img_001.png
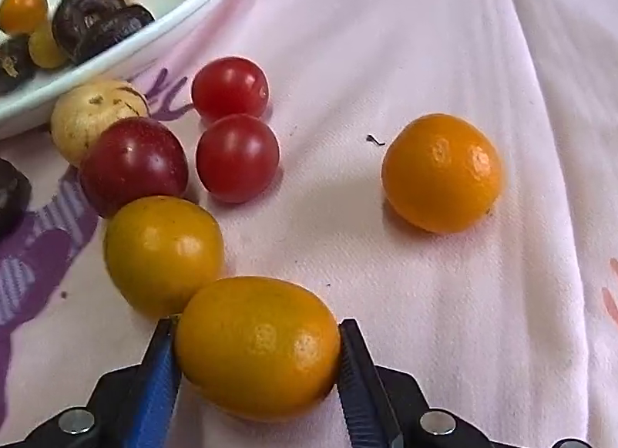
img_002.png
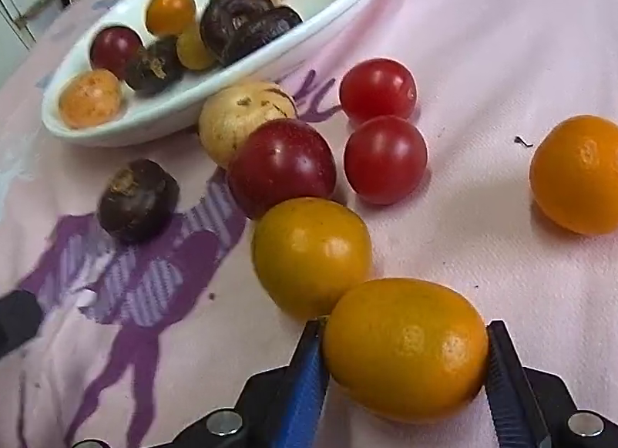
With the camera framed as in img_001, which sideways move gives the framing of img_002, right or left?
Left.
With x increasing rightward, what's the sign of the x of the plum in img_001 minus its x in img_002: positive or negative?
Negative.
